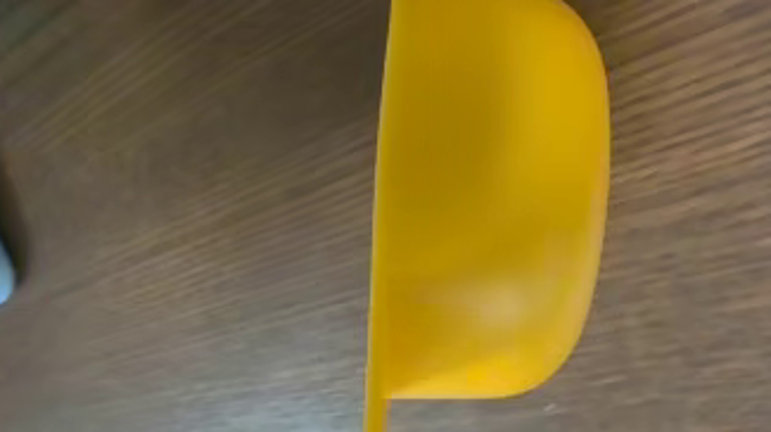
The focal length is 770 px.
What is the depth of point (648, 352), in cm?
15.8
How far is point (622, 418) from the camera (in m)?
0.17
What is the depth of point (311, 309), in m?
0.21
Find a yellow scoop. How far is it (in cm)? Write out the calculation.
Pixel: (494, 89)
Endpoints: (373, 263), (593, 277)
Span in the image = √((593 − 373)² + (277 − 263)²) = 220 px
Actual span ≈ 3.3 cm
Distance = focal length × actual span / span in the image = 770 × 3.3 / 220 = 11.6 cm
